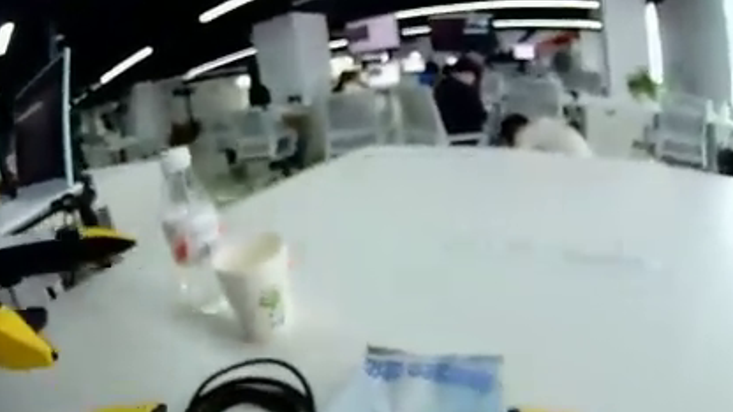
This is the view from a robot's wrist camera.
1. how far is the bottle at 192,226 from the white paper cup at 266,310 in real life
11.4 cm
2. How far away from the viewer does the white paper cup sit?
31.6 cm
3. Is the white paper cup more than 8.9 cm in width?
nope
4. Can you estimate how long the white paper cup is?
9.8 cm
